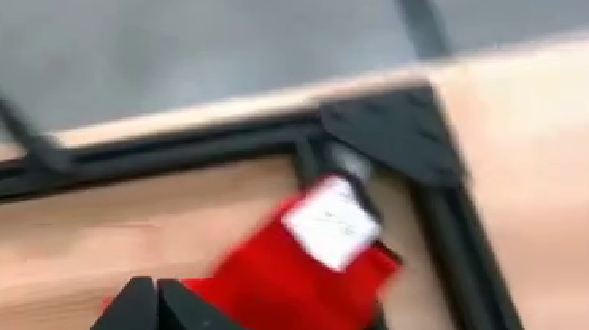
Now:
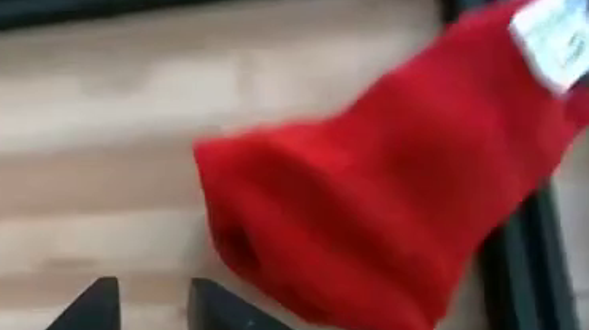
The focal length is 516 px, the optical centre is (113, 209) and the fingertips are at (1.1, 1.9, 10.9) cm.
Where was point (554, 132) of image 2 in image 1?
[360, 285]
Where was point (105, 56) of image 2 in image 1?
[36, 228]
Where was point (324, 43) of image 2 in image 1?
[207, 212]
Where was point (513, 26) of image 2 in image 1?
[292, 224]
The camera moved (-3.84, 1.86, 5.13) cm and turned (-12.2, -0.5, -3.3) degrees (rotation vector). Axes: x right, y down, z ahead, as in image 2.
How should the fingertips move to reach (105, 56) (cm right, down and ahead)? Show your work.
Same point in image 1: (36, 228)
Lens distortion: small
Without the rotation = (36, 228) rotated by (12.2, 0.5, 3.3) degrees = (42, 113)
Parallax in x = 42 - 105 = -63 px
Pixels from centre = 42 - 113 = -71 px
Depth = (focal length · move right - pixels from centre · move ahead) / parallax = (516 · (-3.84) - (-71) · 5.13) / (-63) = (-1981.44 - (-364.23)) / (-63) = -1617.21 / (-63) = 25.7 cm
Right of the camera = (x - centre x) · depth / focal length = (105 - 113) · 25.7 / 516 = -0.4 cm
Down from the camera = (y - centre y) · depth / focal length = (56 - 209) · 25.7 / 516 = -7.6 cm
From the fingertips = (right, down, depth) - fingertips = (-0.4, -7.6, 25.7) - (1.1, 1.9, 10.9) = (-1.5, -9.5, 14.8) cm
Between the fingers? no
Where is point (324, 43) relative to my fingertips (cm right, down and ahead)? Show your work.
Same point in image 1: (207, 212)
Lens distortion: small
Without the rotation = (207, 212) rotated by (12.2, 0.5, 3.3) degrees = (217, 106)
Parallax in x = 217 - 324 = -107 px
Pixels from centre = 217 - 113 = 104 px
Depth = (focal length · move right - pixels from centre · move ahead) / parallax = (516 · (-3.84) - 104 · 5.13) / (-107) = (-1981.44 - 533.52) / (-107) = -2514.96 / (-107) = 23.5 cm
Right of the camera = (x - centre x) · depth / focal length = (324 - 113) · 23.5 / 516 = 9.6 cm
Down from the camera = (y - centre y) · depth / focal length = (43 - 209) · 23.5 / 516 = -7.6 cm
From the fingertips = (right, down, depth) - fingertips = (9.6, -7.6, 23.5) - (1.1, 1.9, 10.9) = (8.5, -9.5, 12.6) cm
Between the fingers? no
